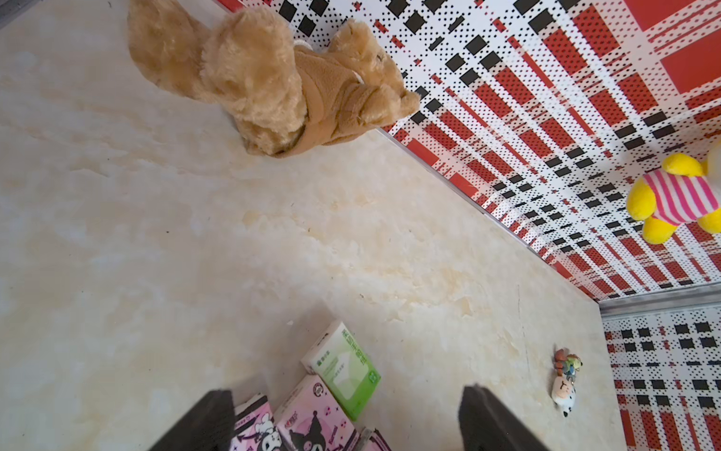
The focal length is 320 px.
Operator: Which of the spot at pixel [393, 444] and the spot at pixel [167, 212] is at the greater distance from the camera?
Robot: the spot at pixel [393, 444]
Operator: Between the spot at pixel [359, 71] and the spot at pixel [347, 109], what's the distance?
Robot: 73 mm
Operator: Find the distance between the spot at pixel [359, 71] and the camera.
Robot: 368 mm
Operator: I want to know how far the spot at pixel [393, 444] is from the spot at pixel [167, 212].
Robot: 327 mm
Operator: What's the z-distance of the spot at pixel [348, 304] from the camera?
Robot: 378 mm
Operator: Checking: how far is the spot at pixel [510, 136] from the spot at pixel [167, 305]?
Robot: 543 mm
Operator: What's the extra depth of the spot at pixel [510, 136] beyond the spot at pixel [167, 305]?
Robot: 284 mm
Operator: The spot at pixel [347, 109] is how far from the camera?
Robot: 324 mm
